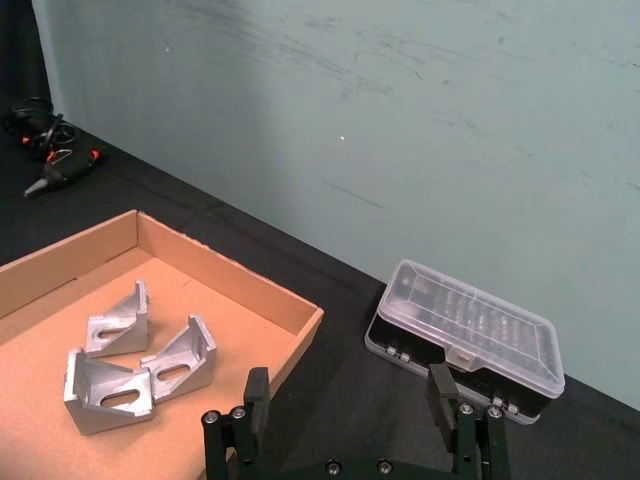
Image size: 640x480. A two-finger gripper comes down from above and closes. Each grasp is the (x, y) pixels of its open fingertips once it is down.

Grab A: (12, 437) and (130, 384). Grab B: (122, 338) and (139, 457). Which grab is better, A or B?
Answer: A

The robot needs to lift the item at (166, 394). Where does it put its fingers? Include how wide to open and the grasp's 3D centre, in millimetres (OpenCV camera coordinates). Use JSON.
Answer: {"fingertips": [[91, 355], [121, 439]], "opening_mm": 65, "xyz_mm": [-131, 94, 240]}

